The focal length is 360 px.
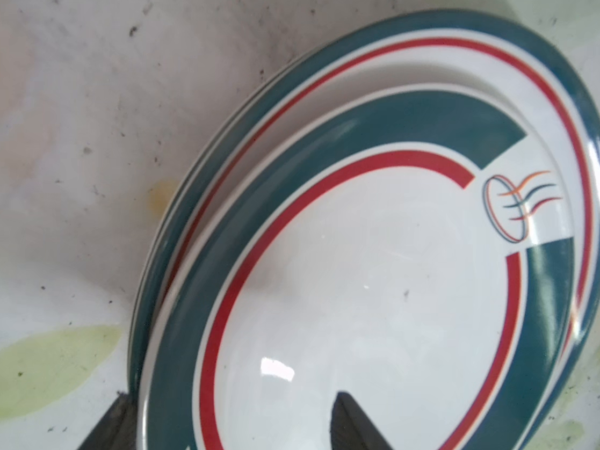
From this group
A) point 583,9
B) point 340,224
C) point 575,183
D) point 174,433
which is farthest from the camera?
point 583,9

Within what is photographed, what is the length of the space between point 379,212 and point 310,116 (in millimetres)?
46

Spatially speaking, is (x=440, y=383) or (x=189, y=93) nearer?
(x=189, y=93)

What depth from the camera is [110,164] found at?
10.2 cm

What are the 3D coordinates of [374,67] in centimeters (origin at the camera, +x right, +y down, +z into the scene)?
(2.0, -4.2, 10.6)

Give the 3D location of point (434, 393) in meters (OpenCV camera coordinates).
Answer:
(0.056, 0.068, 0.174)

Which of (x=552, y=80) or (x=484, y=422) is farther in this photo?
(x=484, y=422)

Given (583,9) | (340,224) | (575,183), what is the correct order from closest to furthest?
(340,224)
(575,183)
(583,9)

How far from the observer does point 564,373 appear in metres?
0.191

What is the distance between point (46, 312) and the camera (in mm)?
105

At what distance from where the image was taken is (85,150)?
98mm

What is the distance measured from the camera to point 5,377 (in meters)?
0.104

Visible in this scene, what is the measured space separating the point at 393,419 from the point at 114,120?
0.513 feet

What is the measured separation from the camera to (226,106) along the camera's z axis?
115 mm

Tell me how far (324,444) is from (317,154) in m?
0.108

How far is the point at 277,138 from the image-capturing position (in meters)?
0.098

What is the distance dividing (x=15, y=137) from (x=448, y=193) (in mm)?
143

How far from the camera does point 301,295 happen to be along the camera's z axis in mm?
129

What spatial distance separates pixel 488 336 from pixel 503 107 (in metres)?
0.093

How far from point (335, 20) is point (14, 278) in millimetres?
130

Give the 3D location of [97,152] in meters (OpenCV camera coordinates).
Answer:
(-0.061, -0.020, 0.100)

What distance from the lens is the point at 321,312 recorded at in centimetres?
13.6

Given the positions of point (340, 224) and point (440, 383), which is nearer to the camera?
point (340, 224)
